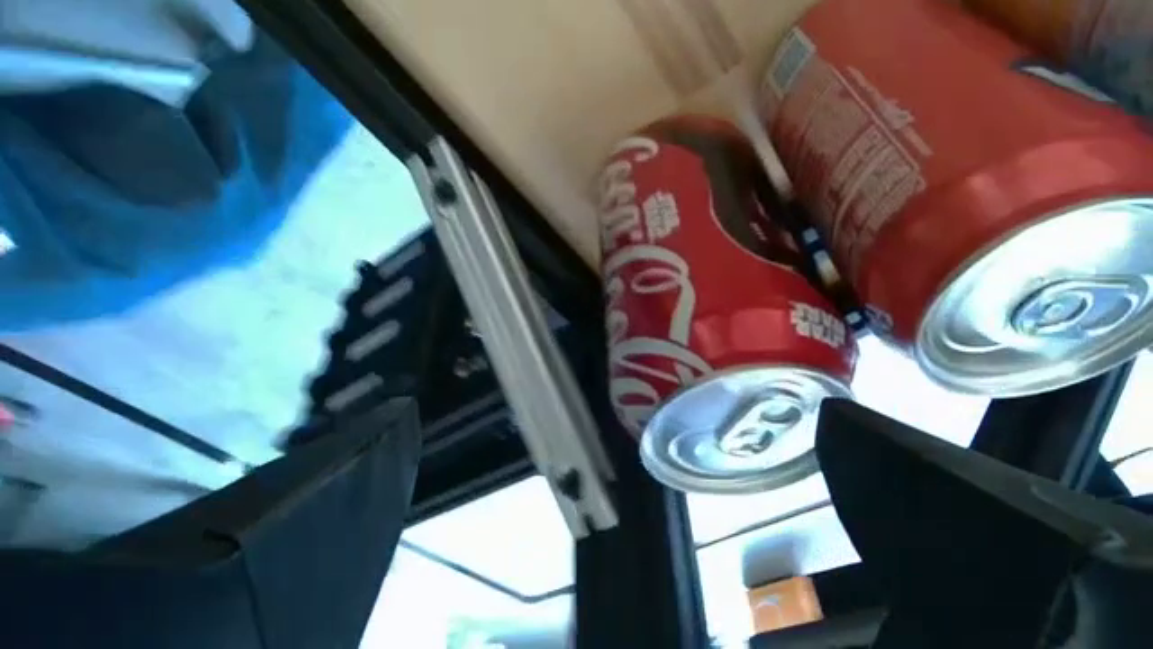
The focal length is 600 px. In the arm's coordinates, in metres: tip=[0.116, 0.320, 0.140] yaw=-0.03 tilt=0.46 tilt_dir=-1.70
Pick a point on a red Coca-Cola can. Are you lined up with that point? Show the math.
Red Coca-Cola can: pixel (694, 325)
Where the gripper would land: (635, 78)
Offset right in the image ≈ 0.017 m
Offset up in the image ≈ -0.023 m
Image right, in the arm's axes = (cos(yaw), sin(yaw)) = (cos(-0.03), sin(-0.03)) = (1.000, -0.030)
Image up, in the arm's axes = (-sin(yaw), cos(yaw)) = (0.030, 1.000)
Move = offset right × image right + offset up × image up = 0.017 × (1.000, -0.030) + (-0.023) × (0.030, 1.000) = (0.016, -0.024) m
New position = tip + move = (0.116, 0.320) + (0.016, -0.024) = (0.132, 0.296) m
Distance to move = √(0.016² + (-0.024)²) = 0.029 m
Lined up (within 0.02 m)? 0.029 ≥ 0.02, so no
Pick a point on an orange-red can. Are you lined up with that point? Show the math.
Orange-red can: pixel (919, 181)
Where the gripper would land: (635, 78)
Offset right in the image ≈ 0.061 m
Offset up in the image ≈ 0.020 m (as if seen from straight overhead; perspective puts the point's pixel below the landing spot)
Image right, in the arm's axes = (cos(yaw), sin(yaw)) = (cos(-0.03), sin(-0.03)) = (1.000, -0.030)
Image up, in the arm's axes = (-sin(yaw), cos(yaw)) = (0.030, 1.000)
Move = offset right × image right + offset up × image up = 0.061 × (1.000, -0.030) + 0.020 × (0.030, 1.000) = (0.062, 0.018) m
New position = tip + move = (0.116, 0.320) + (0.062, 0.018) = (0.178, 0.338) m
Distance to move = √(0.062² + 0.018²) = 0.065 m
Lined up (within 0.02 m)? 0.065 ≥ 0.02, so no
